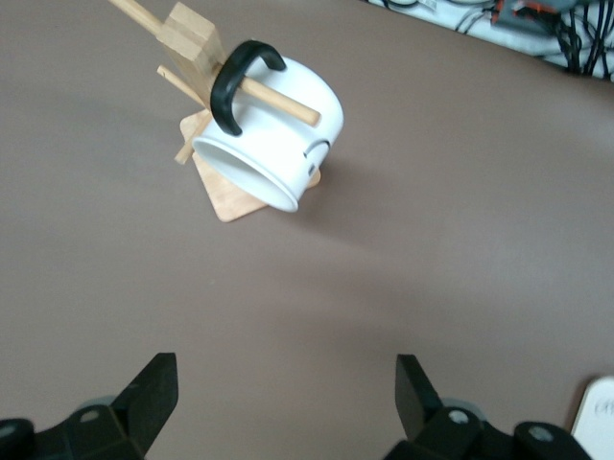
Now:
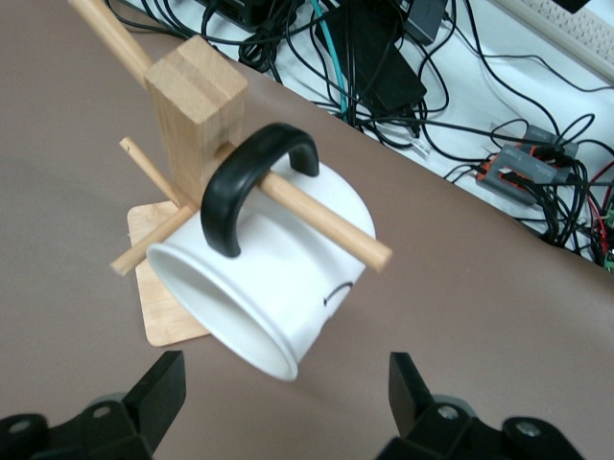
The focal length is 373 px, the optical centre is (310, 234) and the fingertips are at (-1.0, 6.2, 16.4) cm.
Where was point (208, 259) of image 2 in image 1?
[224, 139]
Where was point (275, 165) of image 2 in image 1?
[249, 71]
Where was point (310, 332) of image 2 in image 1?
[302, 177]
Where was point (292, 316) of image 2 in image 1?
[285, 168]
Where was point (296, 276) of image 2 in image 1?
[281, 141]
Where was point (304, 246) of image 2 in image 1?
[282, 120]
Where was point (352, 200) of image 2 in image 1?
[312, 81]
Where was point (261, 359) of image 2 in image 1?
[277, 201]
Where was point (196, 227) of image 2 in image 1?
[213, 121]
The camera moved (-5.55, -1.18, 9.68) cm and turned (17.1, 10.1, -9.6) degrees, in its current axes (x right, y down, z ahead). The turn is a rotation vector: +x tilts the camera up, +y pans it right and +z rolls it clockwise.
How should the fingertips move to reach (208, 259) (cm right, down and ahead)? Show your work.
Same point in image 1: (224, 139)
Lens distortion: small
Without the rotation = (224, 139) rotated by (-17.1, -10.1, 9.6) degrees = (164, 231)
Shift in x = 164 − 208 = -44 px
Pixels from centre = 164 − 310 = -146 px
Depth = (focal length × move right − pixels from centre × move ahead) ÷ shift = (373 × (-5.55) − (-146) × 9.68) ÷ (-44) = (-2070.15 − (-1413.28)) ÷ (-44) = -656.87 ÷ (-44) = 14.9 cm
Right of the camera = (x − centre x) × depth ÷ focal length = (208 − 310) × 14.9 ÷ 373 = -4.1 cm
Down from the camera = (y − centre y) × depth ÷ focal length = (259 − 234) × 14.9 ÷ 373 = 1.0 cm
From the fingertips = (right, down, depth) − fingertips = (-4.1, 1.0, 14.9) − (-1.0, 6.2, 16.4) = (-3.1, -5.2, -1.5) cm
Between the fingers? no
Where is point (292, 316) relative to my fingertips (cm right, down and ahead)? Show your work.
Same point in image 1: (285, 168)
Lens distortion: small
Without the rotation = (285, 168) rotated by (-17.1, -10.1, 9.6) degrees = (220, 271)
Shift in x = 220 − 292 = -72 px
Pixels from centre = 220 − 310 = -90 px
Depth = (focal length × move right − pixels from centre × move ahead) ÷ shift = (373 × (-5.55) − (-90) × 9.68) ÷ (-72) = (-2070.15 − (-871.2)) ÷ (-72) = -1198.95 ÷ (-72) = 16.7 cm
Right of the camera = (x − centre x) × depth ÷ focal length = (292 − 310) × 16.7 ÷ 373 = -0.8 cm
Down from the camera = (y − centre y) × depth ÷ focal length = (316 − 234) × 16.7 ÷ 373 = 3.7 cm
From the fingertips = (right, down, depth) − fingertips = (-0.8, 3.7, 16.7) − (-1.0, 6.2, 16.4) = (0.2, -2.5, 0.3) cm
Between the fingers? no
